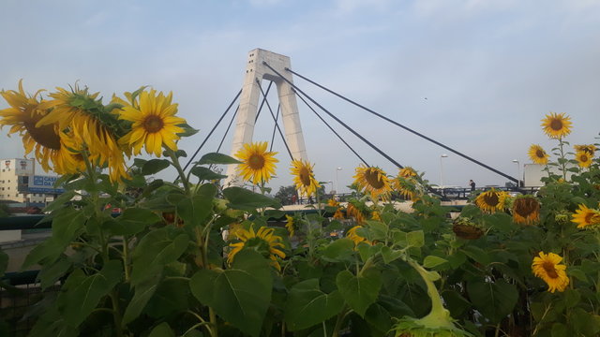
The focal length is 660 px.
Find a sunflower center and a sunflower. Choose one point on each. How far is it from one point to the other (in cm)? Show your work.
Sunflower center: at (43, 135), depth ~ 141.9 cm
Sunflower: at (87, 128), depth ~ 129.6 cm
Difference across the image ~ 13.4 cm
Depth difference = 141.9 - 129.6 = 12.3 cm
Straight-line distance = sqrt(difference across the image**2 + depth difference**2) = sqrt(13.4**2 + 12.3**2) = 18.2 cm
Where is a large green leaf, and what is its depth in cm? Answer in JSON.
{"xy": [86, 291], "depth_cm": 141.5}
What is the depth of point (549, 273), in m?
2.085
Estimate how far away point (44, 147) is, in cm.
144.4
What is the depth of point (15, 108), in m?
1.409
